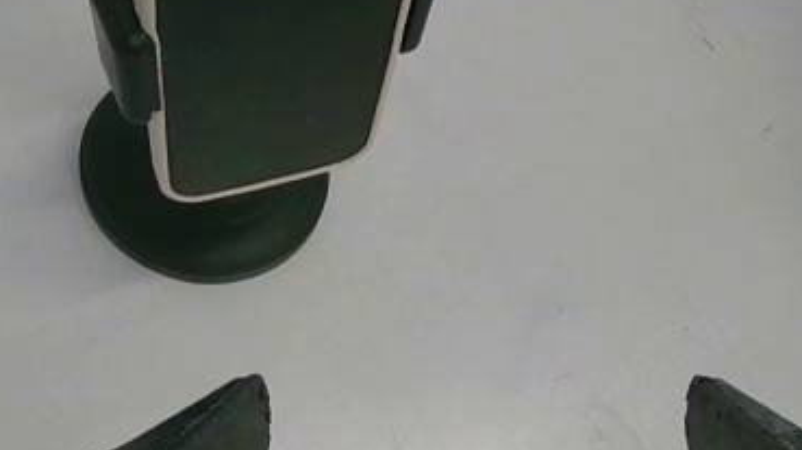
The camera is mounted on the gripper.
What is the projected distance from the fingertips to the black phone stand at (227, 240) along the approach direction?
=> ~18.2 cm.
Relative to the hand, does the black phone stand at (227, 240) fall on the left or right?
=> Left.
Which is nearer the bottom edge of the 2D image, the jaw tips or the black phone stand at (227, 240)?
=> The jaw tips.
